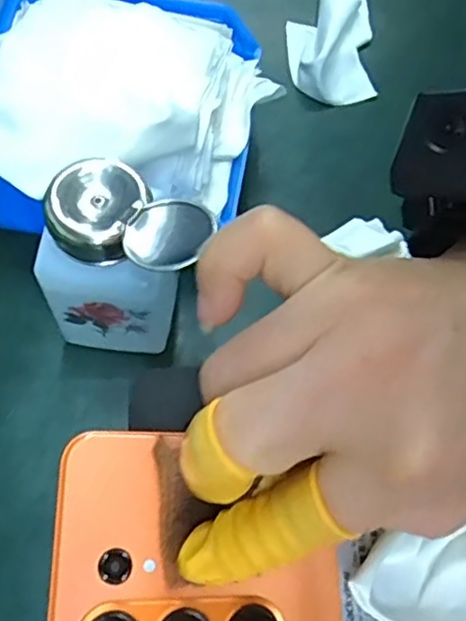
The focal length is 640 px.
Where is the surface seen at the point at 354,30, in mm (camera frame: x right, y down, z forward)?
(80, -183, 415)

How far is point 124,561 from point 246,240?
0.100 metres

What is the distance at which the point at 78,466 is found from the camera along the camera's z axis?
19.7 centimetres

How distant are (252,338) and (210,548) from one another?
6.1 cm

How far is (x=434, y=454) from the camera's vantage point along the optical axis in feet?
0.473

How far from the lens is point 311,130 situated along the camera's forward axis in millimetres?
391

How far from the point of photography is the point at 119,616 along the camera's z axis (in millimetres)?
183

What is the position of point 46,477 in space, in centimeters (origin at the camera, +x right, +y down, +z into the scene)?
(-8.7, 7.8, 30.6)

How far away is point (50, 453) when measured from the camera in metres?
0.309

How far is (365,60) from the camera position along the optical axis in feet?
1.342

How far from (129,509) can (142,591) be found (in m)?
0.023

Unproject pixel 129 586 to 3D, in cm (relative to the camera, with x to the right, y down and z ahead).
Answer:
(-3.0, 7.9, 18.6)

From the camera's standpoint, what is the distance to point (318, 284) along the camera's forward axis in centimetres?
17.1

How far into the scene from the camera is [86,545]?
0.621 ft

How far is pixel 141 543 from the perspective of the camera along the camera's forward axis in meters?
0.191
